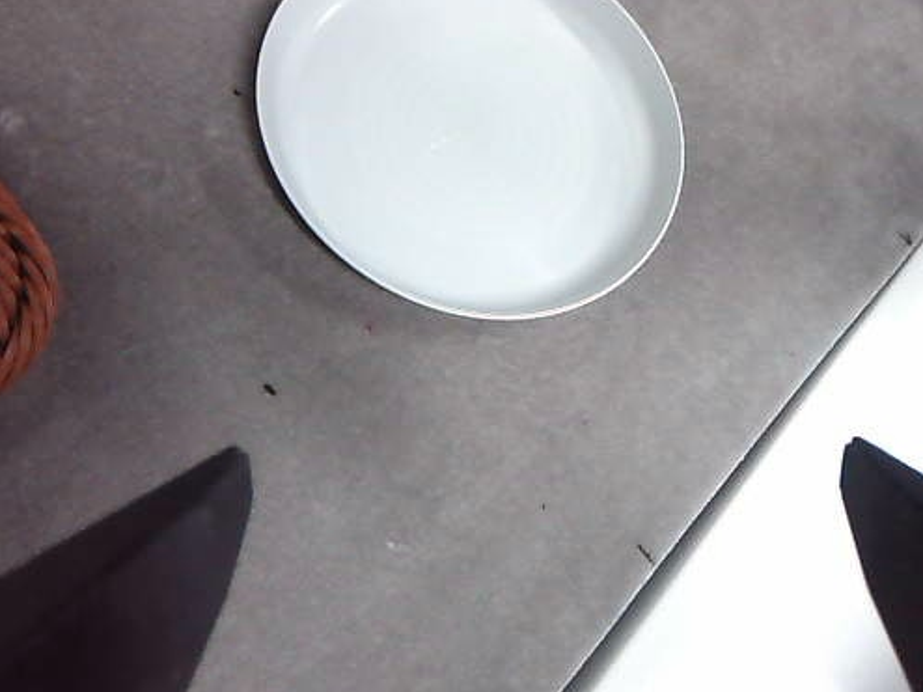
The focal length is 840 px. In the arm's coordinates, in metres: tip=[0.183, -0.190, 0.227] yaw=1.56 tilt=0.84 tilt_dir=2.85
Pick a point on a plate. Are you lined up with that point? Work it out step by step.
Plate: at (470, 124)
Spot straight below the gripper: (388, 584)
Gap right in the image ≈ 0.020 m
Gap up in the image ≈ 0.188 m
Image right, in the arm's axes = (cos(yaw), sin(yaw)) = (cos(1.56), sin(1.56)) = (0.011, 1.000)
Image up, in the arm's axes = (-sin(yaw), cos(yaw)) = (-1.000, 0.011)
Move = gap right · image right + gap up · image up = 0.020 · (0.011, 1.000) + 0.188 · (-1.000, 0.011) = (-0.188, 0.022) m
Target = tip + move = (0.183, -0.190) + (-0.188, 0.022) = (-0.005, -0.168) m
Length of the move = √((-0.188)² + 0.022²) = 0.189 m
Lined up (within 0.02 m)? 0.189 ≥ 0.02, so no
